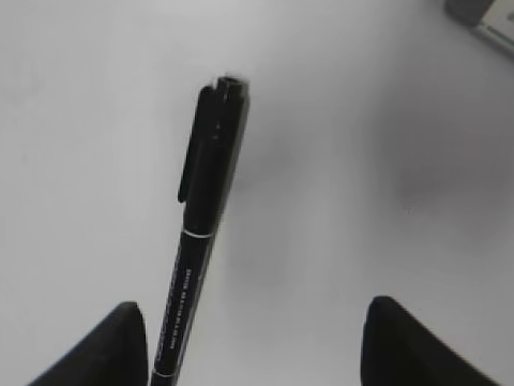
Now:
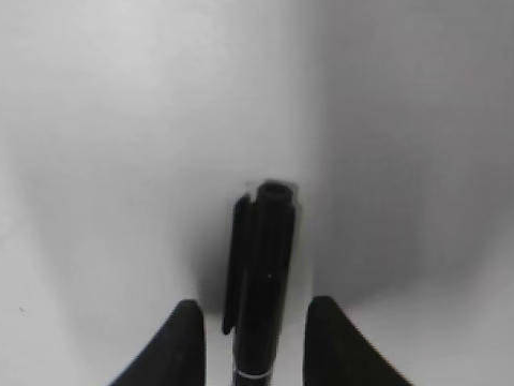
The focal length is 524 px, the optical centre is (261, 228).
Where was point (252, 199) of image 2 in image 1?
[213, 87]
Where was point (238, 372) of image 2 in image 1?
[184, 232]
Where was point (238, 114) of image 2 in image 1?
[210, 13]
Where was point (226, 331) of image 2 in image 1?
[181, 200]
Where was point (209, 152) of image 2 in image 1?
[186, 42]
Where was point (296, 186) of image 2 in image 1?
[246, 82]
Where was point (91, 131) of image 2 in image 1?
[103, 11]
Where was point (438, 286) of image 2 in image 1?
[343, 181]
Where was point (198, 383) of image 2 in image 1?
on the gripper
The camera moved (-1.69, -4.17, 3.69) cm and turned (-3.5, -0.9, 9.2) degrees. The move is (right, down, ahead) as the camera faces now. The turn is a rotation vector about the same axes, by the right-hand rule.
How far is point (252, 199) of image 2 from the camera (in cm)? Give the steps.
Match in image 1: (213, 87)
Lens distortion: small
With the camera's turn undone = (213, 87) rotated by (3.5, 0.9, -9.2) degrees = (196, 62)
Parallax in y = 62 - 199 = -137 px
Pixels from centre = 62 - 228 = -166 px
Depth = (focal length * move down - pixels from centre * move ahead) / parallax = (524 * (-4.17) - (-166) * 3.69) / (-137) = (-2185.08 - (-612.54)) / (-137) = -1572.54 / (-137) = 11.5 cm
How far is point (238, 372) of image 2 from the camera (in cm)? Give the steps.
Match in image 1: (184, 232)
Lens distortion: small
With the camera's turn undone = (184, 232) rotated by (3.5, 0.9, -9.2) degrees = (191, 212)
Parallax in y = 212 - 372 = -160 px
Pixels from centre = 212 - 228 = -16 px
Depth = (focal length * move down - pixels from centre * move ahead) / parallax = (524 * (-4.17) - (-16) * 3.69) / (-160) = (-2185.08 - (-59.04)) / (-160) = -2126.04 / (-160) = 13.3 cm
